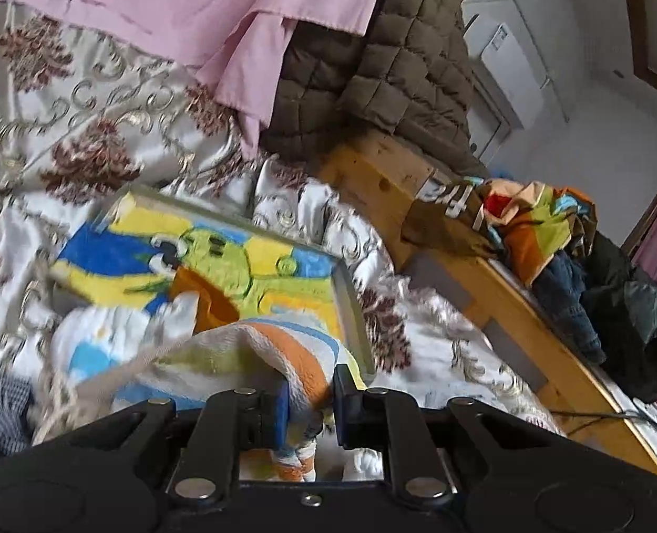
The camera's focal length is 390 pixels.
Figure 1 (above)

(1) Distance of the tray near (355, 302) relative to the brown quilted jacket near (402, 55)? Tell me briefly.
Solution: Close to 55.0 cm.
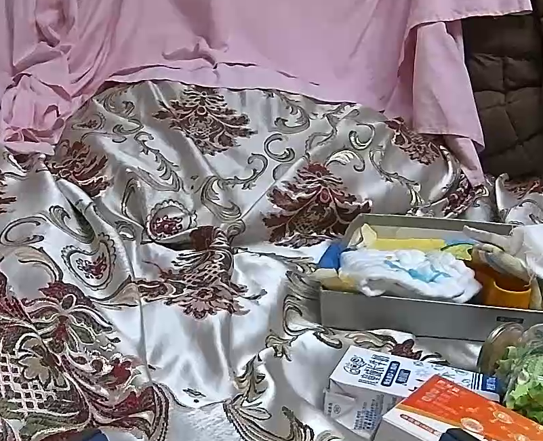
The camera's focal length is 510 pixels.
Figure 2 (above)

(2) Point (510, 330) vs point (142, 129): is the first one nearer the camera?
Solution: yes
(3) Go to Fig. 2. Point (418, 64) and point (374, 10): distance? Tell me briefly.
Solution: Roughly 31.9 cm in a straight line.
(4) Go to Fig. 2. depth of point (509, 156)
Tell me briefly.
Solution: Looks like 91.2 cm.
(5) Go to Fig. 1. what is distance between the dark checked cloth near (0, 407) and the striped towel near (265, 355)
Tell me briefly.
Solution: 20.2 cm or so.
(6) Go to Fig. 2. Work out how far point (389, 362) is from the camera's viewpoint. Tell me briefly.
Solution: 33.9 cm from the camera.
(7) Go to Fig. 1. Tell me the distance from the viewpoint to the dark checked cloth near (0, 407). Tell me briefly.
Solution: Looks like 17.7 cm.
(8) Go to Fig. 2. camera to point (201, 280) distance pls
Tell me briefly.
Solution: 43.0 cm or so.
